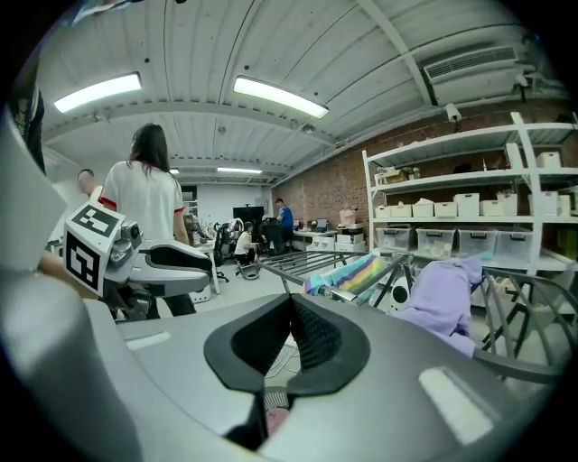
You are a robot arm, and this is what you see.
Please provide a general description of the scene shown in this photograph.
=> The photograph presents a wide-angle view of an indoor workspace with a white ceiling, bright strip lights and a brick wall. Fabric items lie in and over a dark open-framed basket in the foreground, beside white shelves holding boxes and bins. Several people are present, some of them near desks in the background.
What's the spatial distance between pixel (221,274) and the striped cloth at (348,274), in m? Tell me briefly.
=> Roughly 2.77 m.
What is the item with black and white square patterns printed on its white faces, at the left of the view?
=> A fiducial marker block
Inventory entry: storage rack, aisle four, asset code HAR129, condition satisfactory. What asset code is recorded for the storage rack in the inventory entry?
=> HAR129
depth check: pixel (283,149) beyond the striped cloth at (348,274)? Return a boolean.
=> true
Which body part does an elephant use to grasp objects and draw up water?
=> Its trunk
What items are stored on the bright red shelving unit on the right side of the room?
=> The shelving unit is white rather than red, and it holds boxes and clear plastic bins.
